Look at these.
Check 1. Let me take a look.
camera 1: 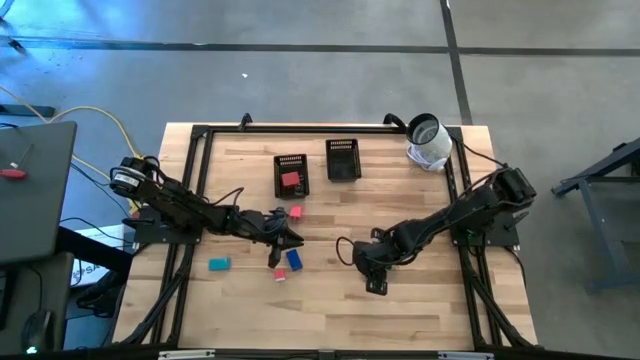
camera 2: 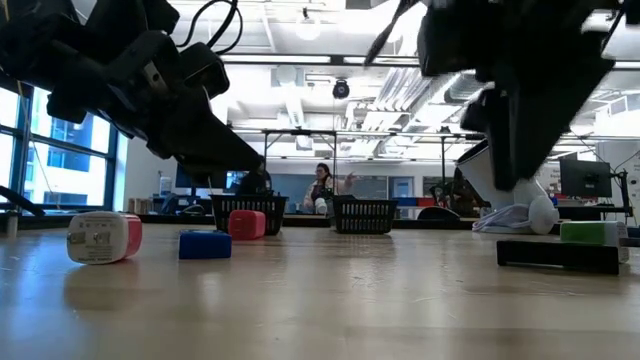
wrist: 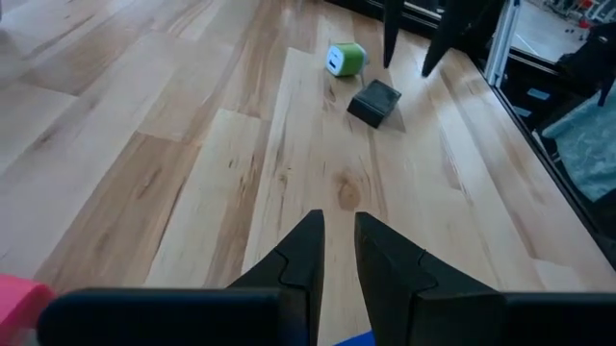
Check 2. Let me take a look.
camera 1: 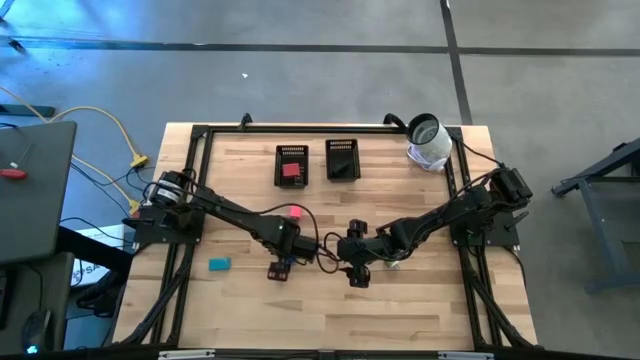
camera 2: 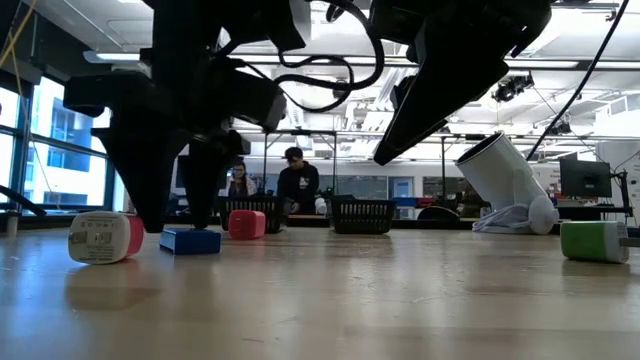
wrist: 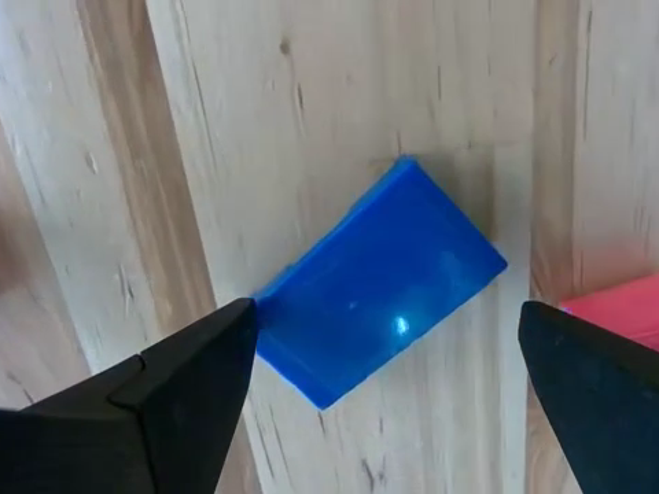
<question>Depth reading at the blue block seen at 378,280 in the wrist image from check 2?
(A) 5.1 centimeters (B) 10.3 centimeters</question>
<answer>(B) 10.3 centimeters</answer>
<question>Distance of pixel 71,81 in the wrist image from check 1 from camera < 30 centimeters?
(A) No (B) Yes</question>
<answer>(B) Yes</answer>
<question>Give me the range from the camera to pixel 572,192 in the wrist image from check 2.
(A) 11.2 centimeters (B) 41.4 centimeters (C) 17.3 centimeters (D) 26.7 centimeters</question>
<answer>(A) 11.2 centimeters</answer>
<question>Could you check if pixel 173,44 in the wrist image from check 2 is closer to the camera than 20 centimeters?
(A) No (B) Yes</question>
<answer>(B) Yes</answer>
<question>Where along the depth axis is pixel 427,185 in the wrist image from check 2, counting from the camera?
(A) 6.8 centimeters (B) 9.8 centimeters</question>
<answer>(B) 9.8 centimeters</answer>
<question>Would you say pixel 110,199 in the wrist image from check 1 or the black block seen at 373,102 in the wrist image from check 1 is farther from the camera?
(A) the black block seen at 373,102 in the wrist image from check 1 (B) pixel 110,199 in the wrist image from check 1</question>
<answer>(A) the black block seen at 373,102 in the wrist image from check 1</answer>
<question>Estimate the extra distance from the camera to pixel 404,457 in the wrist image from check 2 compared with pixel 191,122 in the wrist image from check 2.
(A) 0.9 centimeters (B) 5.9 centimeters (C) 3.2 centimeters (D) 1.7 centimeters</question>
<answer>(C) 3.2 centimeters</answer>
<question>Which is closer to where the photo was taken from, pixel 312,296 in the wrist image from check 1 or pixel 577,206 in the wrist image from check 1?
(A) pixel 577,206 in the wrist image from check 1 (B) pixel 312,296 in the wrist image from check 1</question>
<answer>(B) pixel 312,296 in the wrist image from check 1</answer>
